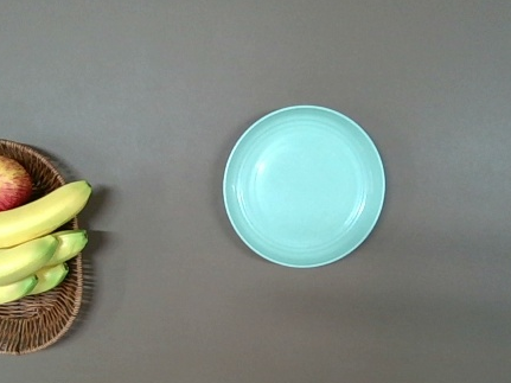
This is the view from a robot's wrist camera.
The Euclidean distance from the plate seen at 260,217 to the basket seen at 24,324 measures 34.8 cm.
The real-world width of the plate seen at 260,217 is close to 19.8 cm.
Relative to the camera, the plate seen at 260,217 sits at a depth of 59.0 cm.
